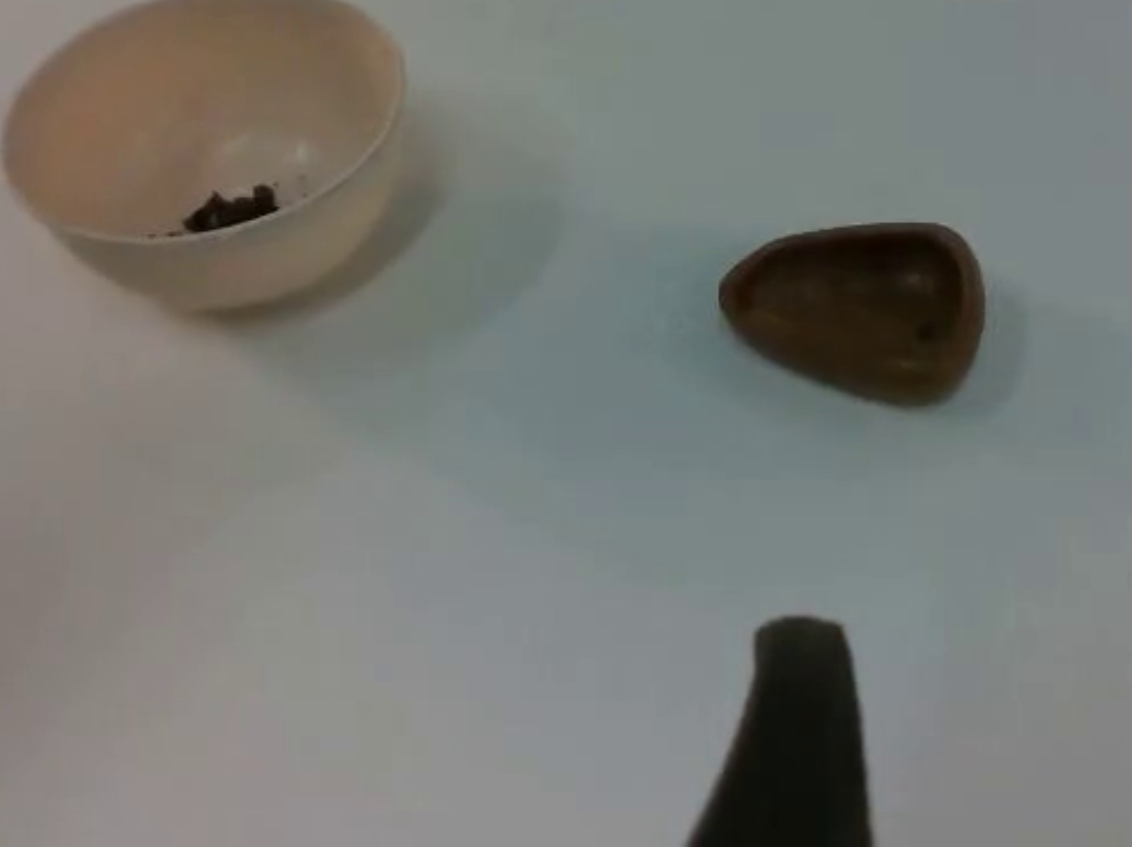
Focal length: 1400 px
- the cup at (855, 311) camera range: 20.2 in
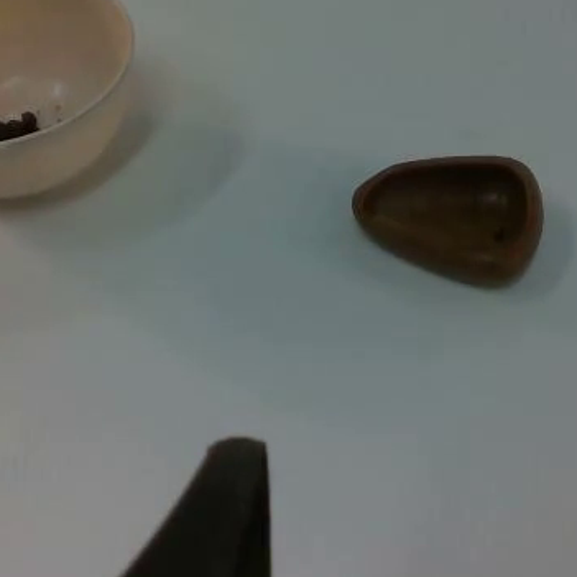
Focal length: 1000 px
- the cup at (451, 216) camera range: 20.3 in
